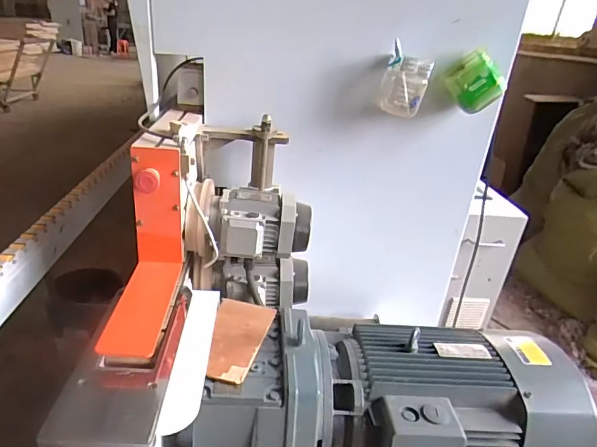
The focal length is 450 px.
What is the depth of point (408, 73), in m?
0.86
